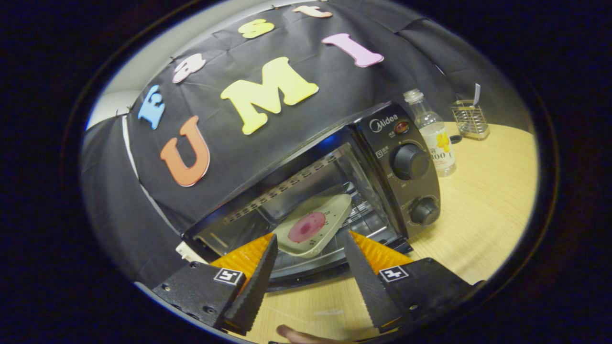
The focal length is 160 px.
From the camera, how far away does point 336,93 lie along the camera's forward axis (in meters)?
0.52

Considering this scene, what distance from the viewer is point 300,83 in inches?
20.08

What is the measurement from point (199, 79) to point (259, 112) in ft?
1.45

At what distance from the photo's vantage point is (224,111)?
0.53 metres

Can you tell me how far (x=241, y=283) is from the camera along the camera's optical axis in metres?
0.05

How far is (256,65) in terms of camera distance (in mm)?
489

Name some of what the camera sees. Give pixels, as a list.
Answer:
- food plate [313,224]

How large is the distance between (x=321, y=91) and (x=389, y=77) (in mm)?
347

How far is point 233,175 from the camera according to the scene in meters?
0.57

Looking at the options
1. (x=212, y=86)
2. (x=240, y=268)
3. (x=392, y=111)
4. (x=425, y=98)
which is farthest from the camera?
(x=212, y=86)

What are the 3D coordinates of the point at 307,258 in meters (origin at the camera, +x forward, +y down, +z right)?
(0.212, 0.150, 0.001)

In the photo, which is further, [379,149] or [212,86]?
[212,86]

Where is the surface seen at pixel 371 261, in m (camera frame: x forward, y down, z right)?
(0.081, 0.066, 0.043)

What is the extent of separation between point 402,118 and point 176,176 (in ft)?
2.69

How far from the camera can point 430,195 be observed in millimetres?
134

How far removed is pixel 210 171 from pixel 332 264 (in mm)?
599

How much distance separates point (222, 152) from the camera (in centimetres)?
55.2

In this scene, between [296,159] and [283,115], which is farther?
[283,115]
